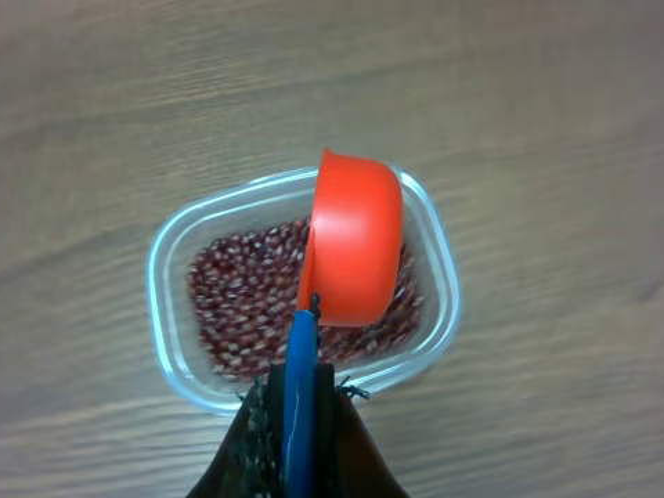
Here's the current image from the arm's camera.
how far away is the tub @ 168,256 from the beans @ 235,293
4.8 cm
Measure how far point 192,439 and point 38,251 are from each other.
17.6 cm
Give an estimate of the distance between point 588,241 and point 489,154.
8.9 cm
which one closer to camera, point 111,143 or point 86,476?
point 86,476
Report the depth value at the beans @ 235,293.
26.9 cm
